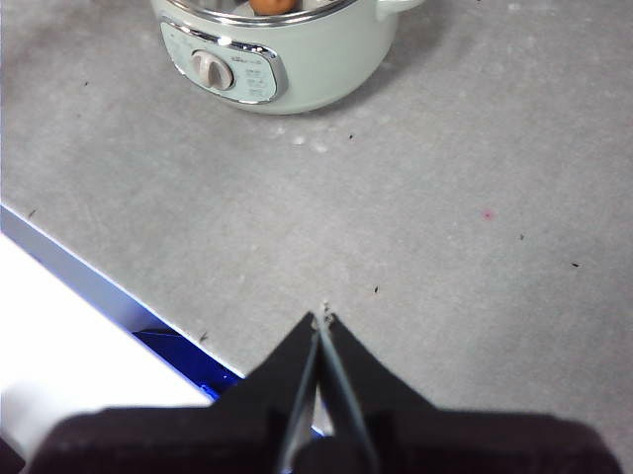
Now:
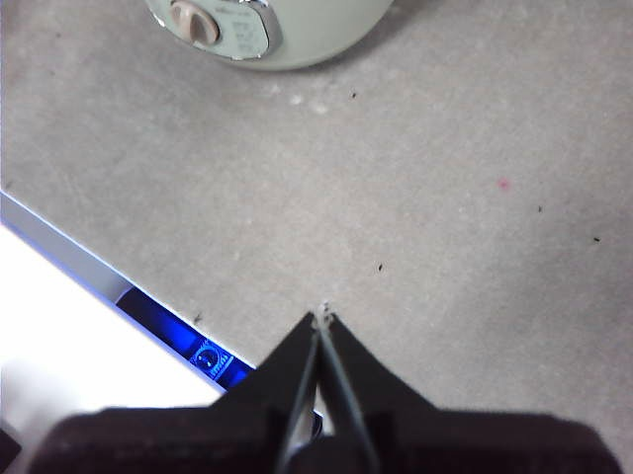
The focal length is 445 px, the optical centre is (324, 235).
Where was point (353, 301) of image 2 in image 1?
[351, 321]
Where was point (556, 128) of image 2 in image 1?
[533, 166]
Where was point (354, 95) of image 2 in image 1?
[351, 136]
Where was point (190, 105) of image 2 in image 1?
[203, 144]
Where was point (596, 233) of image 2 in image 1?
[575, 259]
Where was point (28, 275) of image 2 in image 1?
[43, 296]
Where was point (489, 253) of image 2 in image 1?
[476, 277]
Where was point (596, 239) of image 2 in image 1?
[575, 264]
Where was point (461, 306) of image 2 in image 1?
[452, 326]
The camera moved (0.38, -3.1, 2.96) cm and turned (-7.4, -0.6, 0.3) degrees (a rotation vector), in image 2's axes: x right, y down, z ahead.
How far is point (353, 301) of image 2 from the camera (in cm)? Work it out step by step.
In image 1: (351, 321)
Lens distortion: small
Corrected for the turn = (351, 321) rotated by (7.4, 0.6, -0.3) degrees = (356, 262)
Parallax in y = 262 - 301 = -39 px
Pixels from centre = 262 - 235 = 27 px
Depth = (focal length * move down - pixels from centre * move ahead) / parallax = (445 * (-3.1) - 27 * 2.96) / (-39) = (-1379.5 - 79.92) / (-39) = -1459.42 / (-39) = 37.4 cm
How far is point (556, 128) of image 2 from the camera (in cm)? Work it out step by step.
In image 1: (533, 166)
Lens distortion: small
Corrected for the turn = (533, 166) rotated by (7.4, 0.6, -0.3) degrees = (544, 104)
Parallax in y = 104 - 128 = -24 px
Pixels from centre = 104 - 235 = -131 px
Depth = (focal length * move down - pixels from centre * move ahead) / parallax = (445 * (-3.1) - (-131) * 2.96) / (-24) = (-1379.5 - (-387.76)) / (-24) = -991.74 / (-24) = 41.3 cm
